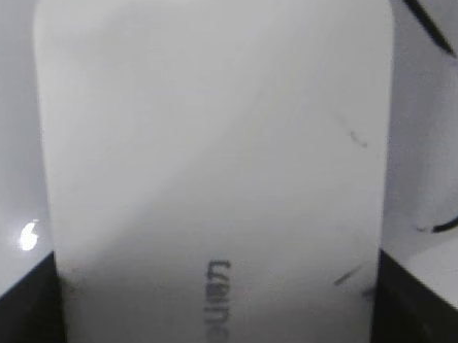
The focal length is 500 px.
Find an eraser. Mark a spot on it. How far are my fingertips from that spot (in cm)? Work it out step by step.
Where the fingertips would meet: pixel (216, 272), depth ≈ 12.1 cm
Eraser: pixel (214, 186), depth ≈ 9.2 cm
Ahead = object depth − fingertip depth = 9.2 − 12.1 = -2.9 cm
Right of the fingertips ≈ 0.0 cm
Down from the fingertips ≈ -2.2 cm
Total distance = √(ahead² + right² + down²) = √((-2.9)² + 0.0² + (-2.2)²) = 3.6 cm
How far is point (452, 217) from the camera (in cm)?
13.3
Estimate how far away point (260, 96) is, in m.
0.088
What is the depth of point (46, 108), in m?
0.090
